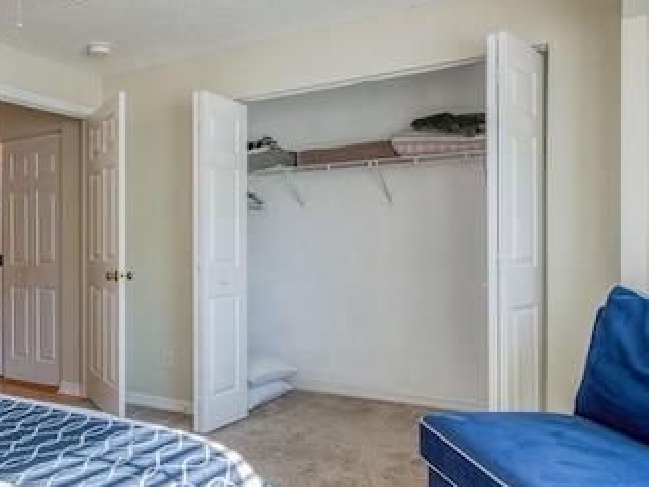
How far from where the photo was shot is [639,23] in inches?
107

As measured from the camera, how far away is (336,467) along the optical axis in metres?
3.06

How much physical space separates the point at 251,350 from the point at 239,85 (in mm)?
2070

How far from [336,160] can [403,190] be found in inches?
20.6

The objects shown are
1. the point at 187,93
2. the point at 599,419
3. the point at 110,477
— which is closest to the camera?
the point at 110,477

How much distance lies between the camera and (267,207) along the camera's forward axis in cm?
484

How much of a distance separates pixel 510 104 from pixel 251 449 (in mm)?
2178

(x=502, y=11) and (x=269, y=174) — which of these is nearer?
(x=502, y=11)

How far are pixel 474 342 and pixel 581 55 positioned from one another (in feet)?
6.41

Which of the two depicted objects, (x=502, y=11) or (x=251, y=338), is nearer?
(x=502, y=11)

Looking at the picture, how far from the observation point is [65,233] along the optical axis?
4.33 m

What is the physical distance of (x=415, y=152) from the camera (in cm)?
413

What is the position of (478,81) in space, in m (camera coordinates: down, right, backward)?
(-1.10, 1.00, -4.24)

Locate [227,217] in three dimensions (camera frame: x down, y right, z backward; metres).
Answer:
(-0.17, -0.63, -3.71)

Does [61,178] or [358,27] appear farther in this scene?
[61,178]

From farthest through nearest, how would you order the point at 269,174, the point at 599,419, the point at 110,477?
the point at 269,174, the point at 599,419, the point at 110,477

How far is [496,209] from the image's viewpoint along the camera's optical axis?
2.79 meters

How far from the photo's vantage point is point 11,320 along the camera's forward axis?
15.2 ft

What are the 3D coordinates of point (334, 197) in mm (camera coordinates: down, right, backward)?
(-363, 46, -4637)

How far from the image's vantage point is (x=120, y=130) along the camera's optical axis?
3464 millimetres

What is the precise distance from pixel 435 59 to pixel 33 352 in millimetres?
3689

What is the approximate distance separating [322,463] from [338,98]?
8.92 ft

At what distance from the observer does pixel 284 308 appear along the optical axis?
15.8 ft
